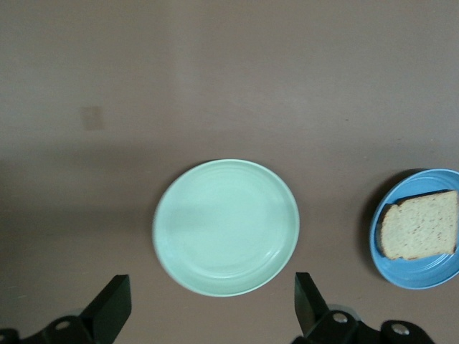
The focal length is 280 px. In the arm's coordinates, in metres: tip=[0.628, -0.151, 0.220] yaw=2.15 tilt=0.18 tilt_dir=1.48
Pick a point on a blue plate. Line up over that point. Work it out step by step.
Blue plate: pixel (416, 272)
Going straight down, the gripper lands at: (201, 189)
Gap right in the picture ≈ 0.345 m
Gap up in the picture ≈ -0.161 m
Picture right, in the arm's axes = (cos(yaw), sin(yaw)) = (cos(2.15), sin(2.15)) = (-0.547, 0.837)
Picture up, in the arm's axes = (-sin(yaw), cos(yaw)) = (-0.837, -0.547)
Move = gap right × picture right + gap up × picture up = 0.345 × (-0.547, 0.837) + (-0.161) × (-0.837, -0.547) = (-0.054, 0.377) m
Target = tip + move = (0.628, -0.151) + (-0.054, 0.377) = (0.574, 0.226) m
Distance to move = √((-0.054)² + 0.377²) = 0.381 m
Lined up to begin with (within 0.02 m)? 0.381 ≥ 0.02, so no
